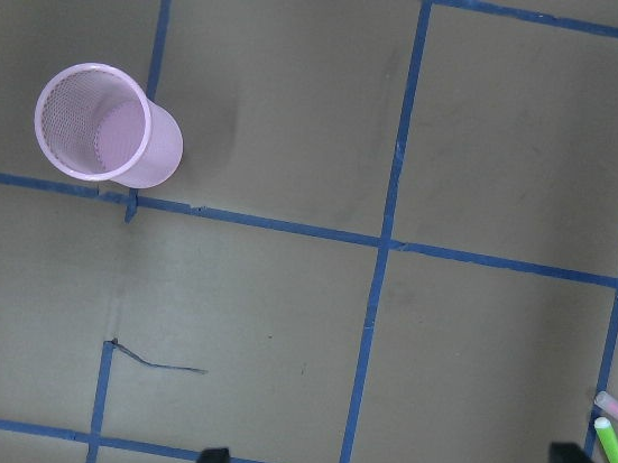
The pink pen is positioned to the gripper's right.
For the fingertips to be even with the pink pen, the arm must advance 34 centimetres.
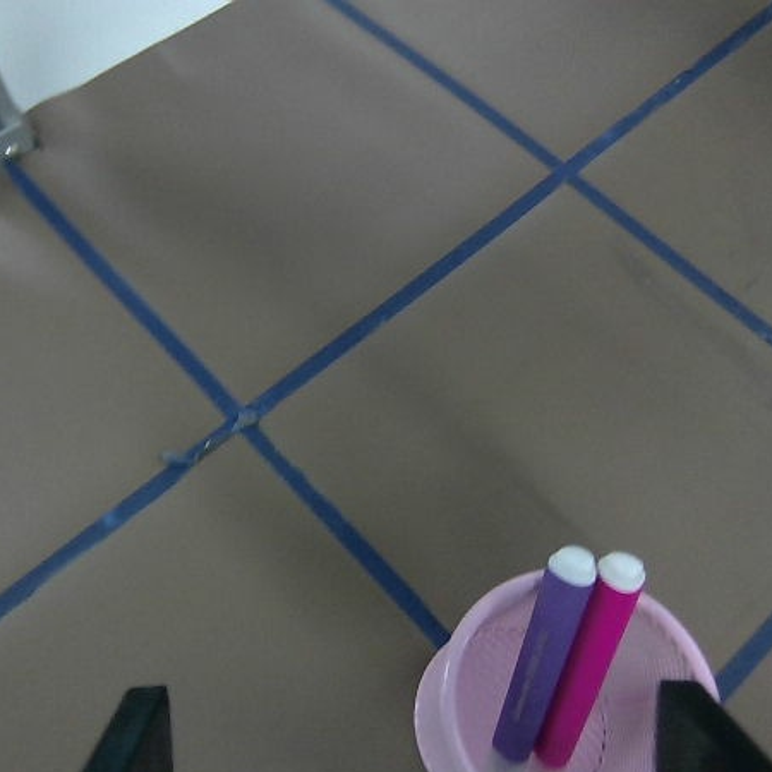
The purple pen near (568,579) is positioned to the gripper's right.
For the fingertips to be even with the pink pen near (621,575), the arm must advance 9 centimetres.
